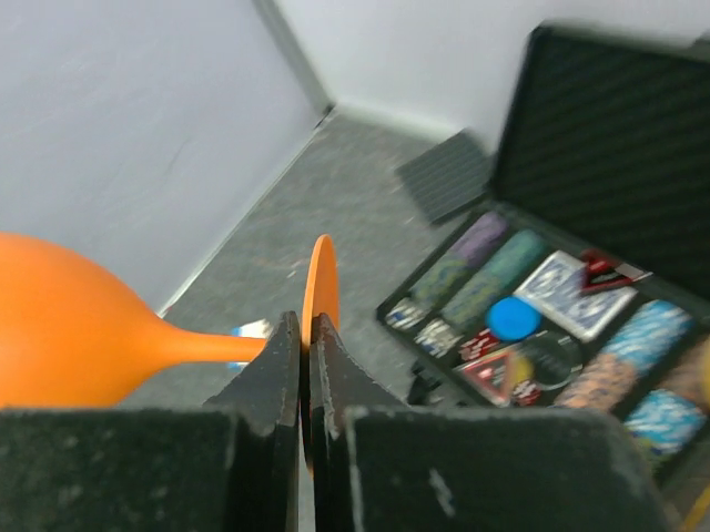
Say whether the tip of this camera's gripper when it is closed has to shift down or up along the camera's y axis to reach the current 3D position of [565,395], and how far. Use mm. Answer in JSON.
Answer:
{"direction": "down", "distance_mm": 106}

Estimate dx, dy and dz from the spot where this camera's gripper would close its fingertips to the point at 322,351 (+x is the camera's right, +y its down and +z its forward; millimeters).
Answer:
(8, 2, -42)

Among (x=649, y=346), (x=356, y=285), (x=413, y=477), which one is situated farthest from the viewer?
(x=356, y=285)

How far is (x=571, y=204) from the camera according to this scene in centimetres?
56.6

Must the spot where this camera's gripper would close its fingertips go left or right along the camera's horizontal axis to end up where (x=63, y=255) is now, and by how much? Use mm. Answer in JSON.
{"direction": "left", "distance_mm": 85}

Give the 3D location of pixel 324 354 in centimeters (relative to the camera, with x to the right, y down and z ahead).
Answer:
(-0.7, 1.9, 10.6)

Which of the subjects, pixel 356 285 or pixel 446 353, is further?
pixel 356 285

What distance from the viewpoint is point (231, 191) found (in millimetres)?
944

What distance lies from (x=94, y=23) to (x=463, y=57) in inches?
20.89

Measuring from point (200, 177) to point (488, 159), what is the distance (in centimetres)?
51.5

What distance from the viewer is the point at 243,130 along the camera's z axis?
90.9 cm

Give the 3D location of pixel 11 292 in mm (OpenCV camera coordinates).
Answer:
(-105, 8, 137)

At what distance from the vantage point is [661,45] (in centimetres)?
45.4

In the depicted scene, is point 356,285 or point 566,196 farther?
point 356,285

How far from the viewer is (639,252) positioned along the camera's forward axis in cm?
52.1

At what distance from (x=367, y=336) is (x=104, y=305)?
0.53 meters

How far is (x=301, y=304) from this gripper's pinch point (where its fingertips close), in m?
0.59

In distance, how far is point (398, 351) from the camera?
0.63 meters

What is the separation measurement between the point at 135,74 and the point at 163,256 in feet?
1.08

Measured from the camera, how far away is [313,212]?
2.736 ft

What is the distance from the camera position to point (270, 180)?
93.3 cm

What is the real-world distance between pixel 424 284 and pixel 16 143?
0.61 m

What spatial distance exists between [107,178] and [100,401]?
0.72 m

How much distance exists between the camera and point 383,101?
87.9 cm

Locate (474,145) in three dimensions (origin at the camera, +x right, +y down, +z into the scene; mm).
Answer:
(178, -182, 743)

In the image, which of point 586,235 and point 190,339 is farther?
point 586,235

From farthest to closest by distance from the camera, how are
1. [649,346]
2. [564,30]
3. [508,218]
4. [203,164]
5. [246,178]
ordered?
[246,178]
[203,164]
[508,218]
[564,30]
[649,346]
